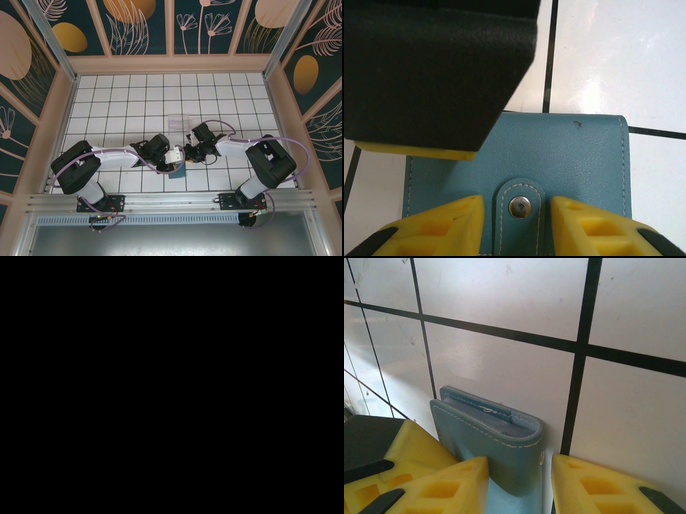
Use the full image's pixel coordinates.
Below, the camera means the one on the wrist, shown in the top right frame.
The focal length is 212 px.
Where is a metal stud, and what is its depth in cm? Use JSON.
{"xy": [520, 207], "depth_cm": 9.3}
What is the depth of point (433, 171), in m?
0.10
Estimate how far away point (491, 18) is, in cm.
3.8
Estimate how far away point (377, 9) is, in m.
0.04
